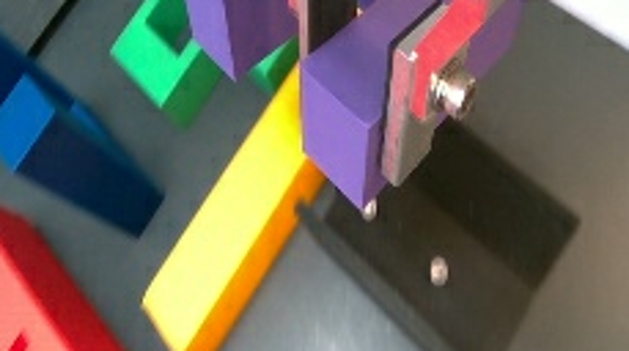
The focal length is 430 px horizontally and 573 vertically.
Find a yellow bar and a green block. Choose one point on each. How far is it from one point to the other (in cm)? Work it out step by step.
Yellow bar: at (199, 297), depth ≈ 24.3 cm
Green block: at (179, 80), depth ≈ 29.1 cm
Gap in the image plane ≈ 10.6 cm
Depth gap = 29.1 - 24.3 = 4.8 cm
Distance = sqrt(gap in the image plane^2 + depth gap^2) = sqrt(10.6^2 + 4.8^2) = 11.6 cm
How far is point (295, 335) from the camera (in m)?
0.265
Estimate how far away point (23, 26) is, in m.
0.350
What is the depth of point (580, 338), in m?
0.235
